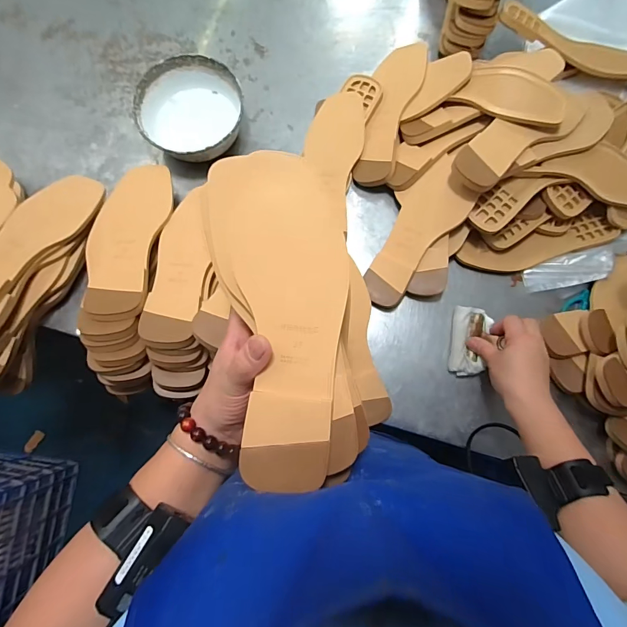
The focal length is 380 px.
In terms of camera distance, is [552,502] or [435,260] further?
[435,260]

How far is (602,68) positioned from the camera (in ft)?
1.795

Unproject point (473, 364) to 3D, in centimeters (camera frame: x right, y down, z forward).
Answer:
(22.2, 7.0, 52.3)

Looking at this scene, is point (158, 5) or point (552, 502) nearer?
point (552, 502)

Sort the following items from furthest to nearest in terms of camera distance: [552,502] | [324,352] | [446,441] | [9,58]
[9,58]
[446,441]
[552,502]
[324,352]

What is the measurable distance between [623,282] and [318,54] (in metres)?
0.576

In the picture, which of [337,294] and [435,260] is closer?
[337,294]

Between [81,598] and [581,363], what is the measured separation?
1.973 feet

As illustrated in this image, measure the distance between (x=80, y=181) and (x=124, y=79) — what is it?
202 mm

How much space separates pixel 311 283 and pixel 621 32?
0.700m

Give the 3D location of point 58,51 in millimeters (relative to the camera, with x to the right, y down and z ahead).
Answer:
(-404, -415, 605)

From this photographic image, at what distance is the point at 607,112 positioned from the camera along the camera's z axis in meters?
0.531

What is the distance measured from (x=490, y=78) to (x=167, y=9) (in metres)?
0.520

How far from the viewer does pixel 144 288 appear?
0.440 metres

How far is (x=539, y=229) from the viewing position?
1.812 feet

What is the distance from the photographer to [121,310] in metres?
0.433

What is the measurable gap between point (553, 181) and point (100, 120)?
0.673m

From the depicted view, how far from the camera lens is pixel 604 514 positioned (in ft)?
1.143

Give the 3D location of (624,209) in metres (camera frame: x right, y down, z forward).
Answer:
(0.446, -0.148, 0.535)

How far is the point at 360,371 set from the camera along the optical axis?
1.734 feet

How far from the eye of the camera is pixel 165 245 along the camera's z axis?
1.613 ft

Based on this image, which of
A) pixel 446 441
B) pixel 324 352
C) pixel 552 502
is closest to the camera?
pixel 324 352

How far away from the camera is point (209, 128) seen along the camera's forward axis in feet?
1.987
